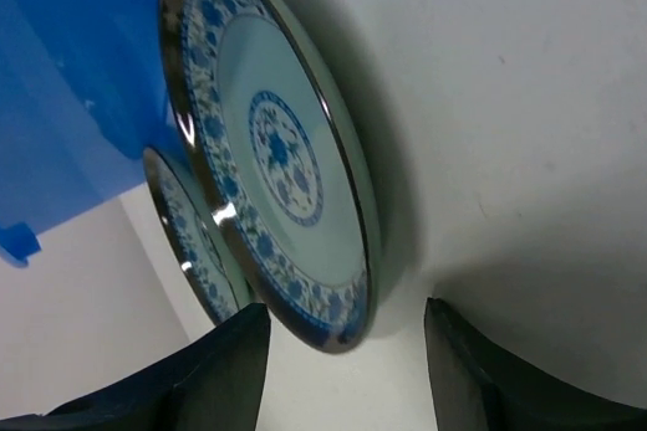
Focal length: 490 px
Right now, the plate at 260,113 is 3.4 inches from the gripper tips.
